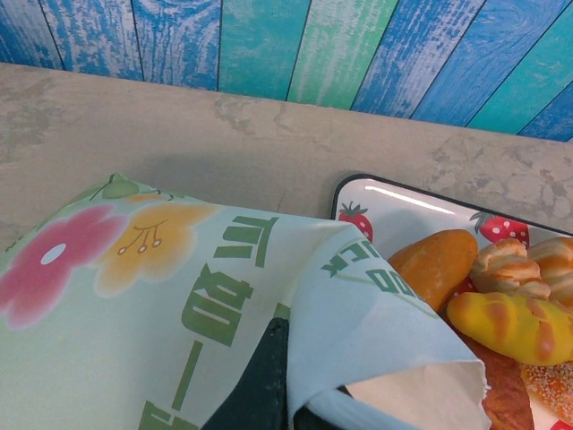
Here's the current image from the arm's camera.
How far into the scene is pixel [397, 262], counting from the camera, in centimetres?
33.0cm
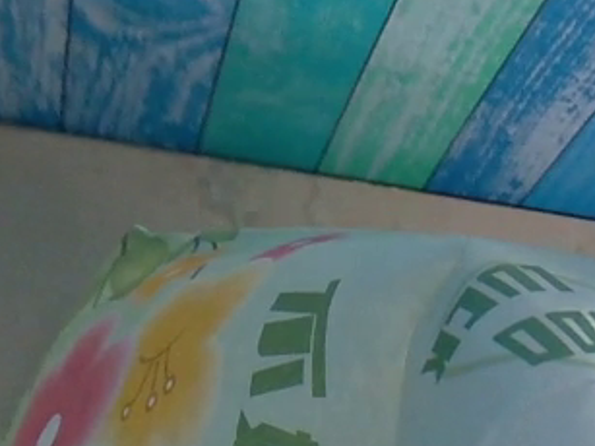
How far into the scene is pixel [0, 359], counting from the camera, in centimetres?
44.7cm
